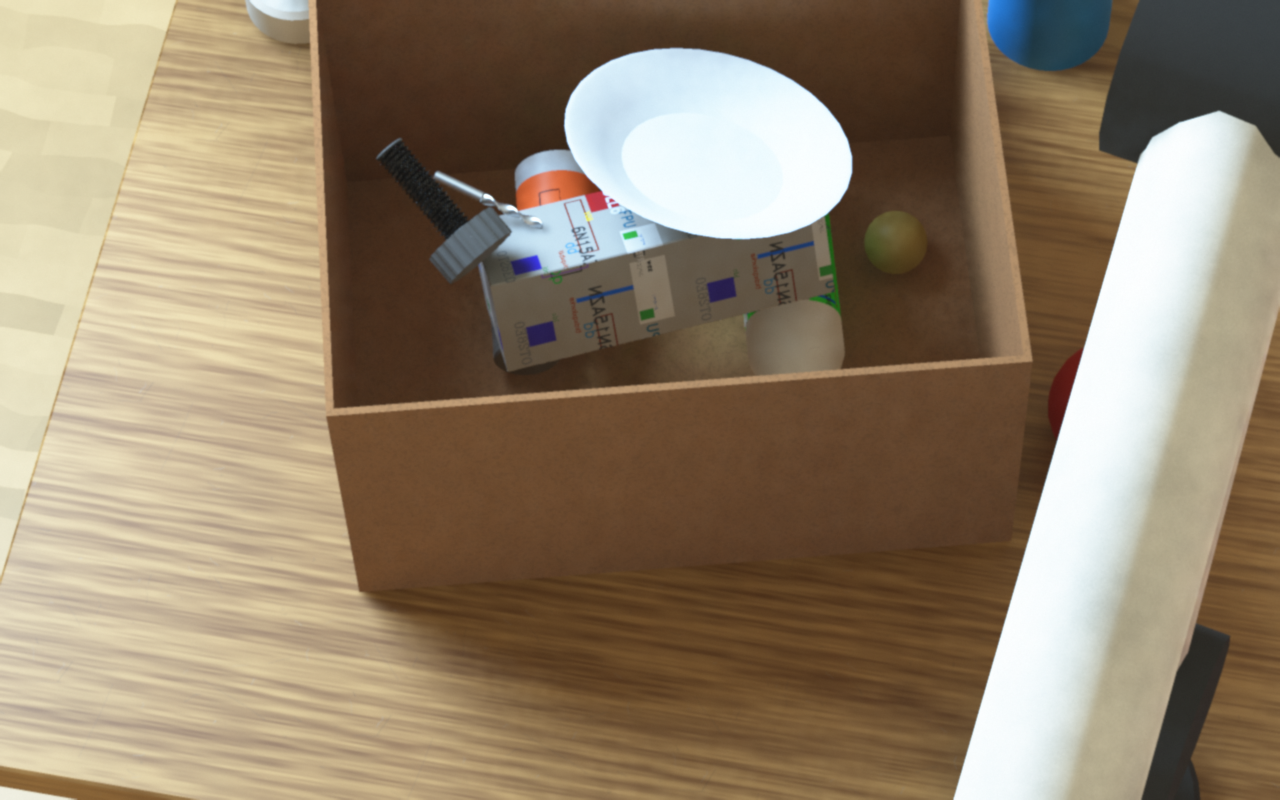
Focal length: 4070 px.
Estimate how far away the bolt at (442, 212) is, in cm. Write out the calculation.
Physical size ≈ 8.9 cm
Edge pixels: (387, 148), (483, 259)
Size in the image = sqrt((483 - 387)^2 + (259 - 148)^2) = 147 px
Depth = focal length * physical size / size in the image = 4070 * 8.9 / 147 = 246.4 cm
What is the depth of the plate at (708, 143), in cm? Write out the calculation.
Physical size ≈ 17.2 cm
Edge pixels: (568, 105), (848, 181)
Size in the image = sqrt((848 - 568)^2 + (181 - 105)^2) = 290 px
Depth = focal length * physical size / size in the image = 4070 * 17.2 / 290 = 241.4 cm
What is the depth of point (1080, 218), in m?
2.603
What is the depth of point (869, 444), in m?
2.370
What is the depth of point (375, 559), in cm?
244.9
